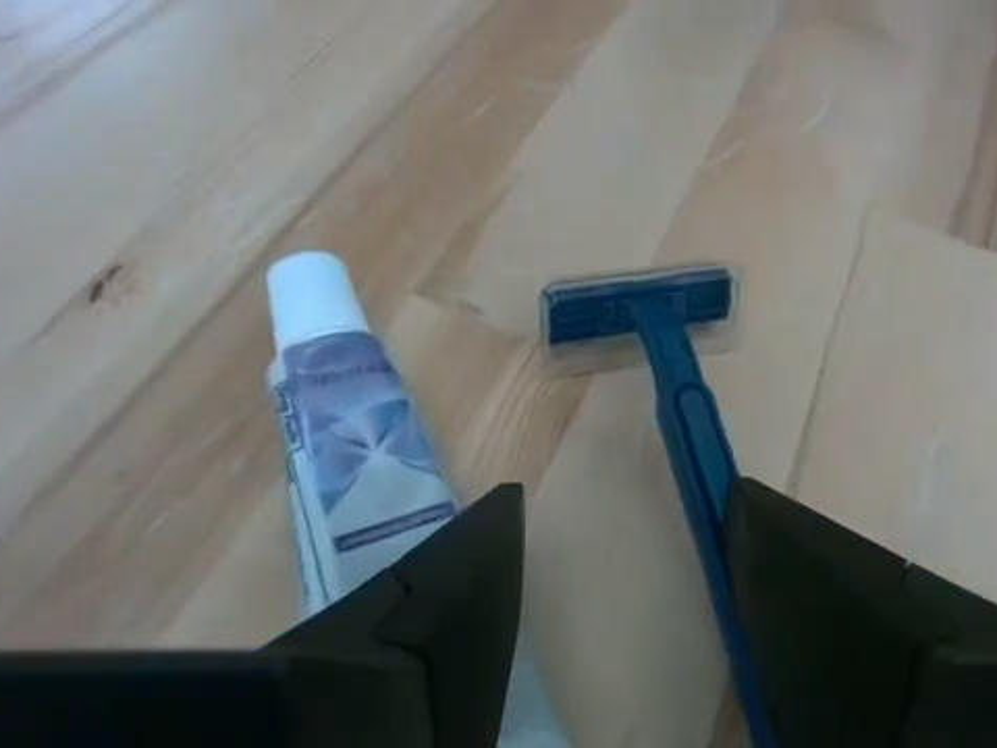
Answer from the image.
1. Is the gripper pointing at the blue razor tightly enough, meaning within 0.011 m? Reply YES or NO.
NO
